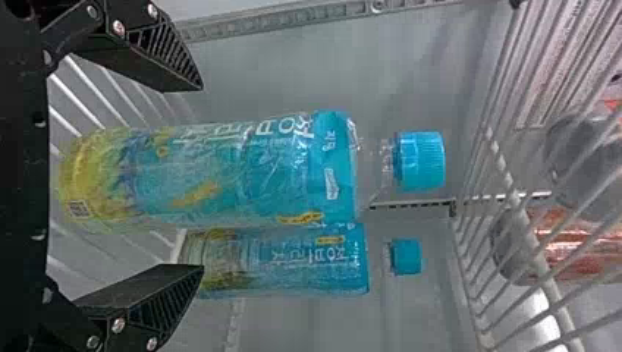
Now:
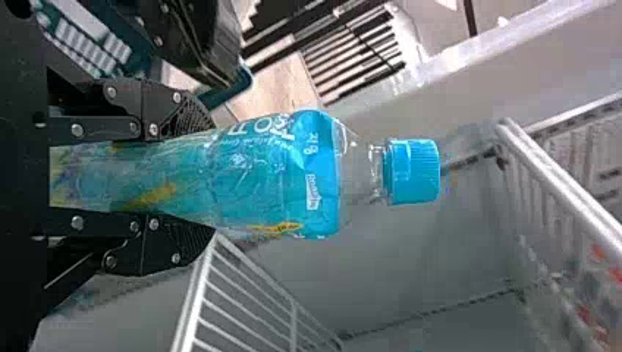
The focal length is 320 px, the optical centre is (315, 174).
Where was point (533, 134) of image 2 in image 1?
out of view
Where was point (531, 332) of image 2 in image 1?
[450, 244]
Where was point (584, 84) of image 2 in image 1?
out of view
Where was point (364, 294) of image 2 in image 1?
hidden
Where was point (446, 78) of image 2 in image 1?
out of view
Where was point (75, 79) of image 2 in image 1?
moved
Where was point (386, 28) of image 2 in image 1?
out of view
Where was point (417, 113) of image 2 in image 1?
out of view
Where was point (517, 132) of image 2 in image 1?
out of view
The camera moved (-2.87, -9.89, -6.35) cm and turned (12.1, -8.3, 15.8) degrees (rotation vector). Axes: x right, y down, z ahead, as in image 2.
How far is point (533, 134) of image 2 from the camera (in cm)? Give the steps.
Match in image 1: out of view, so can't triangulate
Depth by eye ≈ 27.7 cm
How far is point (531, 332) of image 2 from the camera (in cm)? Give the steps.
Match in image 1: (450, 244)
Lens distortion: small
Corrected for the turn = (450, 244) rotated by (-12.1, 8.3, -15.8) degrees = (546, 274)
Shift in y = 274 - 332 = -58 px
Pixels from centre = 274 - 174 = 100 px
Depth = (focal length * move down - pixels from centre * move ahead) / shift = (320 * (-9.89) - 100 * (-6.35)) / (-58) = (-3164.8 - (-635)) / (-58) = -2529.8 / (-58) = 43.6 cm
